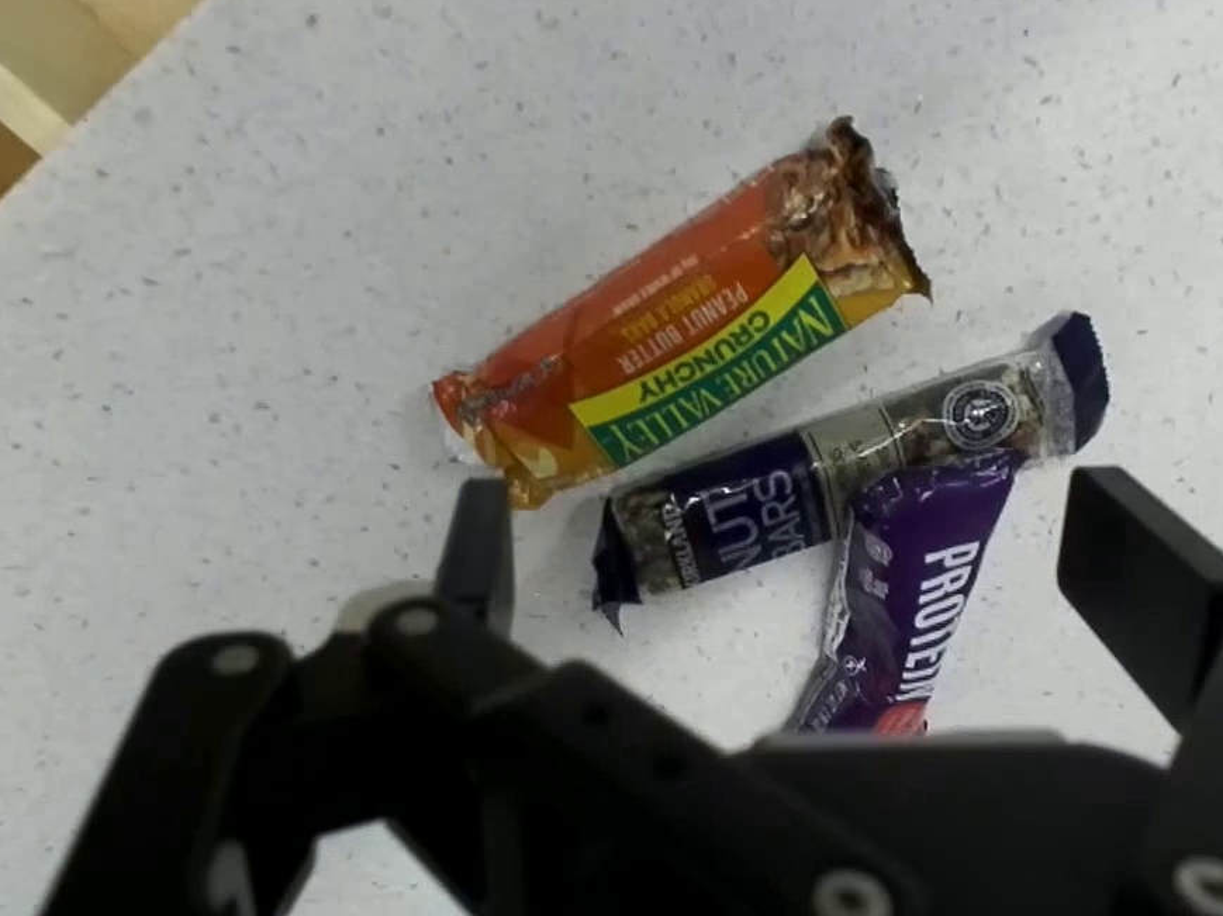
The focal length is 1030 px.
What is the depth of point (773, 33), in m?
0.237
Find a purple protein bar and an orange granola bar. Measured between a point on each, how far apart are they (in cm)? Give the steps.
Purple protein bar: at (923, 577), depth ≈ 27.4 cm
Orange granola bar: at (679, 325), depth ≈ 24.1 cm
Difference across the image ≈ 9.4 cm
Depth difference = 27.4 - 24.1 = 3.3 cm
Straight-line distance = sqrt(difference across the image^2 + depth difference^2) = sqrt(9.4^2 + 3.3^2) = 10.0 cm
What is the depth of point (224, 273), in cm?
24.4
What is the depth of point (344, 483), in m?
0.277
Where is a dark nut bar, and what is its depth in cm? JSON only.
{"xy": [854, 448], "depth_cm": 28.0}
